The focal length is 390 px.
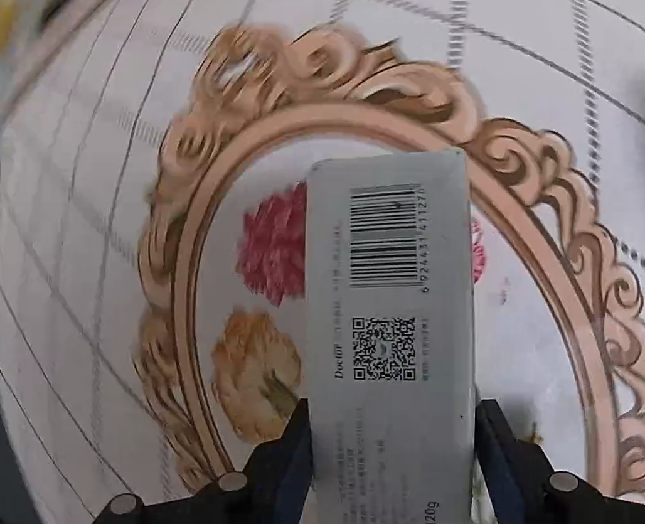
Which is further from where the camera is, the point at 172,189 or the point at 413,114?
the point at 172,189

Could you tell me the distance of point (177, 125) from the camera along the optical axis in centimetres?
20.6

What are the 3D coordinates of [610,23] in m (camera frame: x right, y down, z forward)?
(0.141, -0.136, 0.134)

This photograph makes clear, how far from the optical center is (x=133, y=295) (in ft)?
0.648

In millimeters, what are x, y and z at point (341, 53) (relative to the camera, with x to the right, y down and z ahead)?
(5, -107, 178)

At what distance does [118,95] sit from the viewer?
0.237 meters

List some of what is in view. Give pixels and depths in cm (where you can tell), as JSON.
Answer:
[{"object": "table", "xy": [612, 69], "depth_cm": 13.2}, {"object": "long grey box", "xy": [394, 358], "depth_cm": 9.6}, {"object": "curly gold ring", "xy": [556, 208]}]

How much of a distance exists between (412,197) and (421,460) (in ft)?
0.232

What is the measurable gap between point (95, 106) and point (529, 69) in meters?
0.290

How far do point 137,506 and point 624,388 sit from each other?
0.170 m

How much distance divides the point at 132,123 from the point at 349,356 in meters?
0.217

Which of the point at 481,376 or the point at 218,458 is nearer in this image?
the point at 481,376

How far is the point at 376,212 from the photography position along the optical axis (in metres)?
0.103

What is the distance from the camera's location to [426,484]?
8.9cm

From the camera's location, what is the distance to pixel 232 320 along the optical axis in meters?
0.173

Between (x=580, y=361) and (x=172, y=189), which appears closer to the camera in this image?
(x=580, y=361)

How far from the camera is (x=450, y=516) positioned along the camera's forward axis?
0.281 ft

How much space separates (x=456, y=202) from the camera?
0.317 ft
